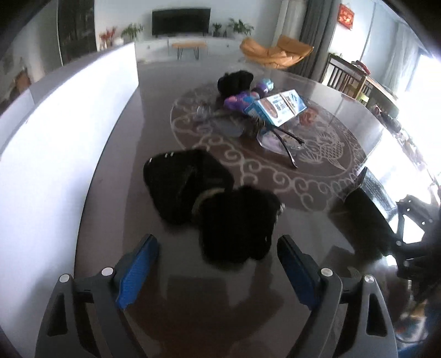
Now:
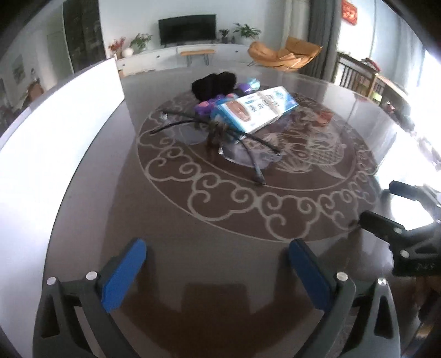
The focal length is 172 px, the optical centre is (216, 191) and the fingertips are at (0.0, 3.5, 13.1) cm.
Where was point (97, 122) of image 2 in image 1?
[117, 107]
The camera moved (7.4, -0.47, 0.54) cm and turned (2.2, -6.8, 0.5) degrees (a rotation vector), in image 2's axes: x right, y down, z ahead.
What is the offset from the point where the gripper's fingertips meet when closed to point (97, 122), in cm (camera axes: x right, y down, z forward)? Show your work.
In image 1: (117, 107)
Lens distortion: too large to triangulate
Estimated depth ≈ 21.3 cm
Right of the camera ≈ -19.4 cm
Down from the camera ≈ -11.1 cm
Offset = (right, down, depth) − fingertips = (-19.4, -11.1, 21.3) − (0.0, 3.5, 13.1) = (-19.4, -14.6, 8.2) cm
Would the fingertips close on that exact spot? no
